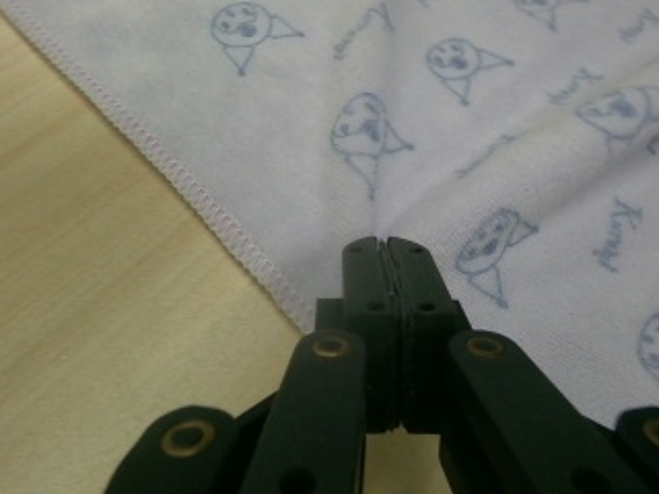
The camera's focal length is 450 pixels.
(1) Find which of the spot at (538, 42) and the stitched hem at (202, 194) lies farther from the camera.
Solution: spot at (538, 42)
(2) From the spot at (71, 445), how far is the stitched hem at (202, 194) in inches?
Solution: 2.6
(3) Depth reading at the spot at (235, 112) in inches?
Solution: 4.9
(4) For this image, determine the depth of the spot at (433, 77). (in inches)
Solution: 5.8
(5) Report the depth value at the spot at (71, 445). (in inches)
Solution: 4.1
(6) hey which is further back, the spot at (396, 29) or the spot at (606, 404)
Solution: spot at (396, 29)
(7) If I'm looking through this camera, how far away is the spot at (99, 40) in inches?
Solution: 5.0
